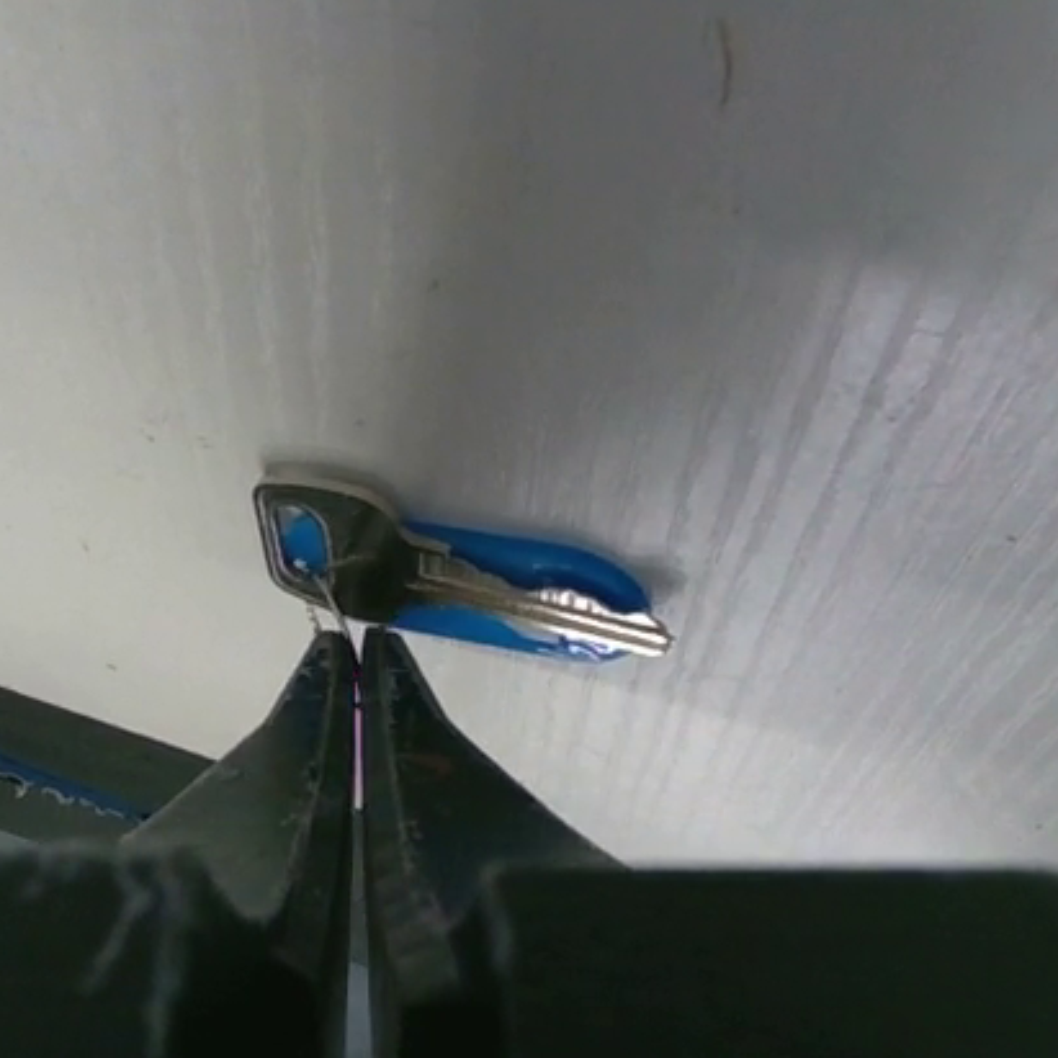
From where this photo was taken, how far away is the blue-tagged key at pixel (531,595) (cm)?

Roughly 13.8cm.

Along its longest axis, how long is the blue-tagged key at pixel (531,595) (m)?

It comes to about 0.054m.

